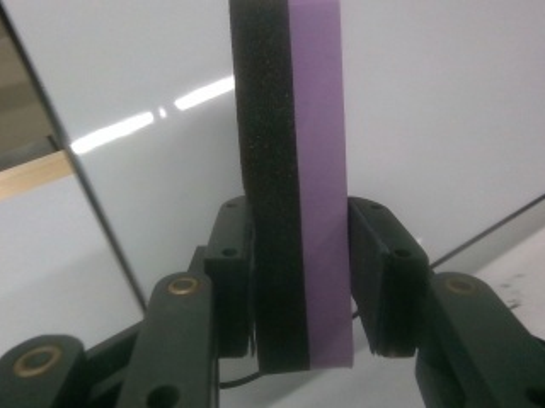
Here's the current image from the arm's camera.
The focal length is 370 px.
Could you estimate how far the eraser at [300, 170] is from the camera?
8.5 centimeters
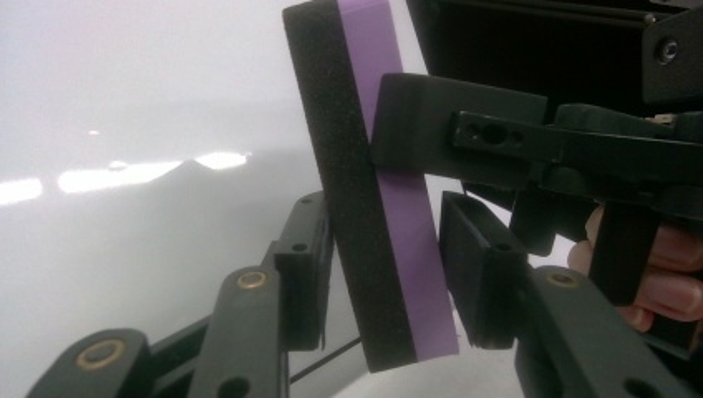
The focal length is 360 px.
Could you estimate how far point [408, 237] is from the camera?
10.2 centimeters
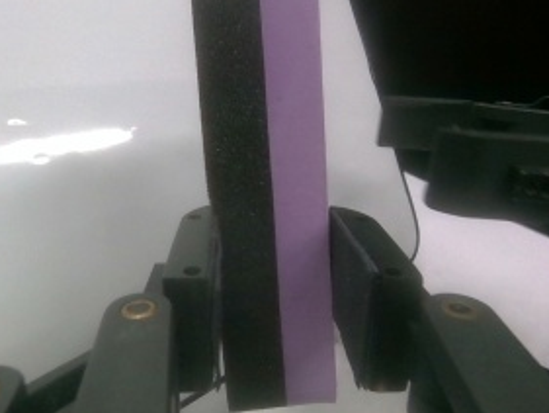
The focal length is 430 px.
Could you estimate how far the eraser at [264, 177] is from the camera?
8.6 centimeters
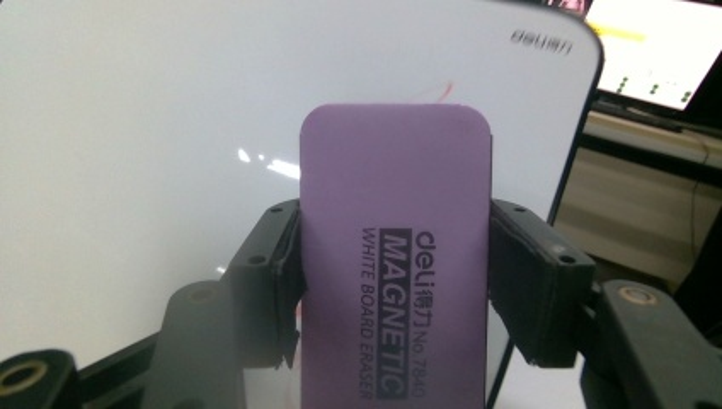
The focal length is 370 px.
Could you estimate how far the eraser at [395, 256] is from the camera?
9.0 centimeters
